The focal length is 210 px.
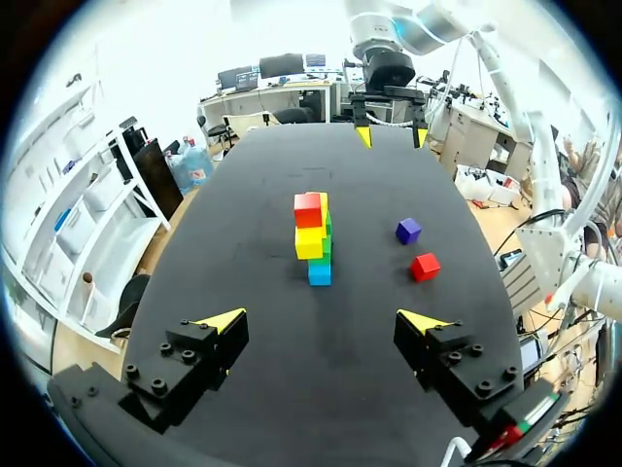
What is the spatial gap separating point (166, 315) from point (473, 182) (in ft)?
7.075

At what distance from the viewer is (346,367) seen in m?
0.215

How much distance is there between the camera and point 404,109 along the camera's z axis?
7.669ft

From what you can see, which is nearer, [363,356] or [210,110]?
[363,356]

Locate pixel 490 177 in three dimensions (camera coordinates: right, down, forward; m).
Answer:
(1.747, -0.621, 1.497)

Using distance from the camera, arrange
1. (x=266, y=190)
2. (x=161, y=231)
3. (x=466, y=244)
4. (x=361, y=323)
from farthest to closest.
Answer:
(x=161, y=231) > (x=266, y=190) > (x=466, y=244) > (x=361, y=323)

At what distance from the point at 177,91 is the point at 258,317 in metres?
2.829

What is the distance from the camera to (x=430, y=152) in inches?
22.61

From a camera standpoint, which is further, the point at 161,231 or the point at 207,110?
the point at 207,110

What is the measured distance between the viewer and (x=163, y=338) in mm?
225

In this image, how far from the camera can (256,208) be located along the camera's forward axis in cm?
40.5

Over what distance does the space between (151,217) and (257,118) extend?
1.271 metres

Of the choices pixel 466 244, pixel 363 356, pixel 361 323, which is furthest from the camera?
pixel 466 244

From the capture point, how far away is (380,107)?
2363 millimetres

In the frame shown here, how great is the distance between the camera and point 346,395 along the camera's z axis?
0.191 metres

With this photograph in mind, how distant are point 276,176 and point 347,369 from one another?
43.4cm

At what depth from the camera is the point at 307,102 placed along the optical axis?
206.8 centimetres

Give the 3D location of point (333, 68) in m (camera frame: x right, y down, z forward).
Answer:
(0.178, -2.245, 2.028)

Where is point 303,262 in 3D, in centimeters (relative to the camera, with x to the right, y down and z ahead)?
(-2.6, 3.8, 32.0)

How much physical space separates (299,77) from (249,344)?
301.2 cm

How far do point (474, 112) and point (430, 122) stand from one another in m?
0.702

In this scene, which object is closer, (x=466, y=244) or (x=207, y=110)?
(x=466, y=244)

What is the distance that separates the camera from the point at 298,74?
2.112 metres
